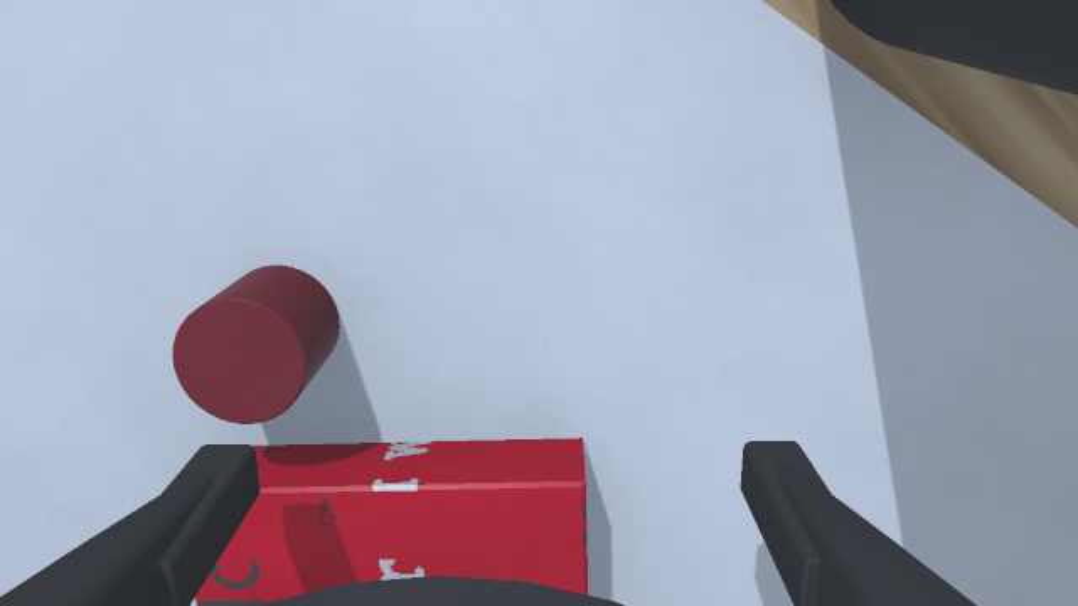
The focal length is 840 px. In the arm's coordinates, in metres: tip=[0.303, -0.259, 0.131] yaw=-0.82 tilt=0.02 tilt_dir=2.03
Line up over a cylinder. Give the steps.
Cylinder: pixel (256, 344)
Spot straight below the gripper: (512, 382)
Gap right in the image ≈ -0.044 m
Gap up in the image ≈ 0.017 m
Image right, in the arm's axes = (cos(yaw), sin(yaw)) = (cos(-0.82), sin(-0.82)) = (0.682, -0.731)
Image up, in the arm's axes = (-sin(yaw), cos(yaw)) = (0.731, 0.682)
Move = gap right × image right + gap up × image up = -0.044 × (0.682, -0.731) + 0.017 × (0.731, 0.682) = (-0.018, 0.044) m
Target = tip + move = (0.303, -0.259) + (-0.018, 0.044) = (0.285, -0.215) m
Length of the move = √((-0.018)² + 0.044²) = 0.048 m
Lined up already (within 0.02 m)? 0.048 ≥ 0.02, so no
